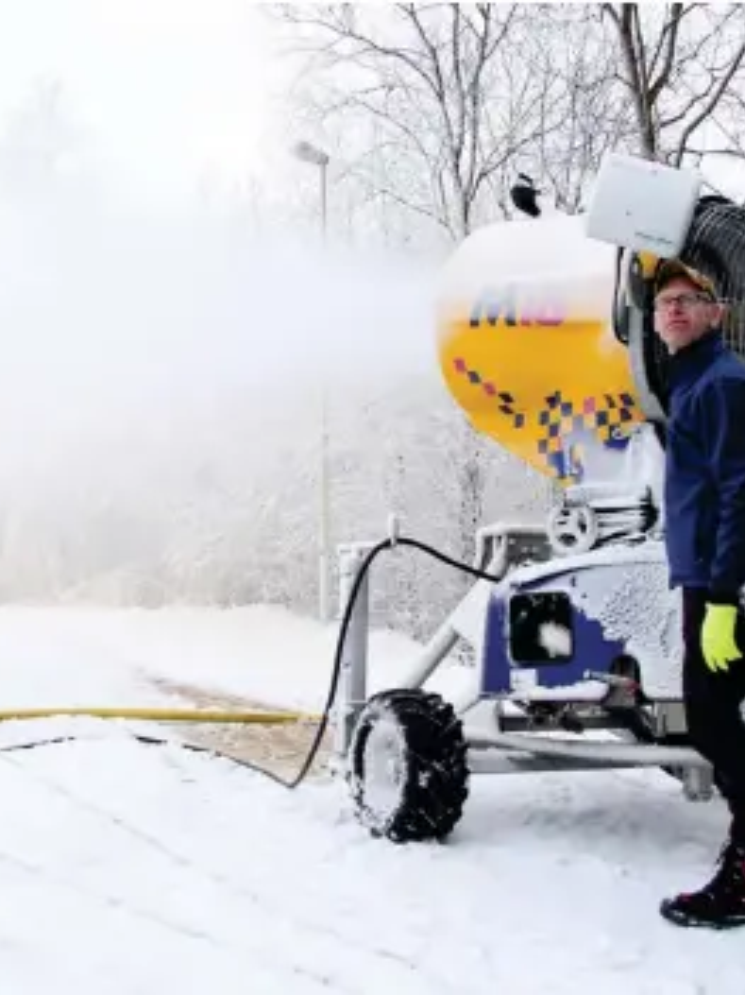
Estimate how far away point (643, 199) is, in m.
3.395
